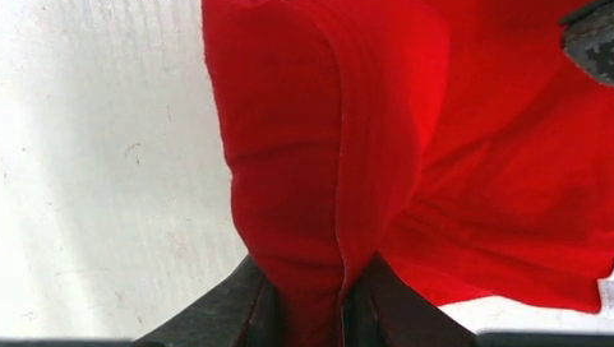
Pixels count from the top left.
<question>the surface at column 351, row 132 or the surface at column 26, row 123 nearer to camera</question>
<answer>surface at column 351, row 132</answer>
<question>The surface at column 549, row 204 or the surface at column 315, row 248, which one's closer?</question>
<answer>surface at column 315, row 248</answer>
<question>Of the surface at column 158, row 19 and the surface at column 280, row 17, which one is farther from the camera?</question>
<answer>surface at column 158, row 19</answer>
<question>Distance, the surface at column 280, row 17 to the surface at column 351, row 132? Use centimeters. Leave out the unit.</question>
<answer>2.2</answer>
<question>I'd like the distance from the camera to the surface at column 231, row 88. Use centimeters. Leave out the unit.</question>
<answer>9.0</answer>
